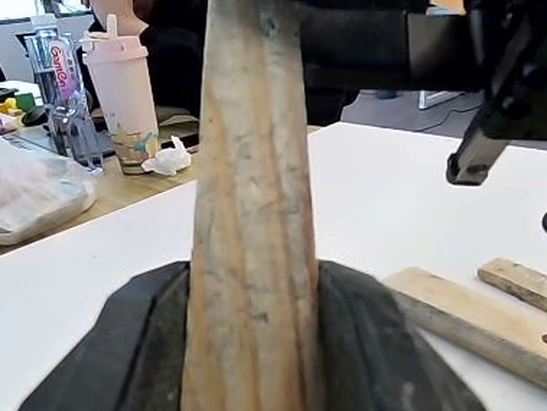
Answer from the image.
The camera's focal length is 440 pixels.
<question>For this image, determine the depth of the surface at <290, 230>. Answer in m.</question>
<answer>0.09</answer>
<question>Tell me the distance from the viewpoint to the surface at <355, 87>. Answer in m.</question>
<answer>0.16</answer>
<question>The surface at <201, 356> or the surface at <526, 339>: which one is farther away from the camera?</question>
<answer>surface at <526, 339></answer>
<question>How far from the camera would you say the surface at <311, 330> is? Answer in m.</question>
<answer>0.09</answer>
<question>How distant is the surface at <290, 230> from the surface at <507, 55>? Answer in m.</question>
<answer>0.09</answer>
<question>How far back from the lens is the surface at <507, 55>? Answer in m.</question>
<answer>0.13</answer>
